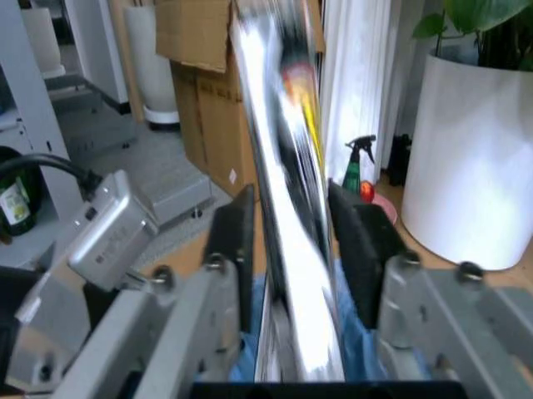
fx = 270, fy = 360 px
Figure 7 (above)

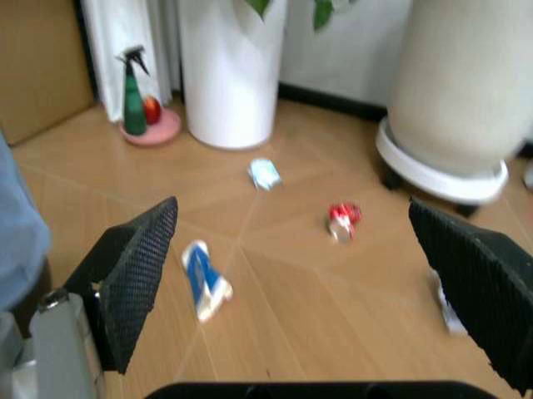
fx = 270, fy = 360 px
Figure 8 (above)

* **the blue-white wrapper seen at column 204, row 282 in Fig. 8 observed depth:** 52.6 centimetres
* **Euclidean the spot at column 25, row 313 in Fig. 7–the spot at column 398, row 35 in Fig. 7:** 104.2 centimetres
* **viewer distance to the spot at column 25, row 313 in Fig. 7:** 12.2 centimetres
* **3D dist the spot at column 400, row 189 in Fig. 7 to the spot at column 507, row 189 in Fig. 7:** 42.2 centimetres
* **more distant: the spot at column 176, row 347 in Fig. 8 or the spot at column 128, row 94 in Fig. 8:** the spot at column 128, row 94 in Fig. 8
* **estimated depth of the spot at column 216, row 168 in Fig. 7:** 111.0 centimetres
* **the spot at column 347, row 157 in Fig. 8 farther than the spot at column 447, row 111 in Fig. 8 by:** 31.1 centimetres
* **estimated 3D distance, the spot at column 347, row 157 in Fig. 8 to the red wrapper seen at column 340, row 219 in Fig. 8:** 37.5 centimetres
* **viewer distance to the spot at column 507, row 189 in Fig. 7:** 65.5 centimetres
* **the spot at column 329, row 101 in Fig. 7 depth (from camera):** 94.3 centimetres
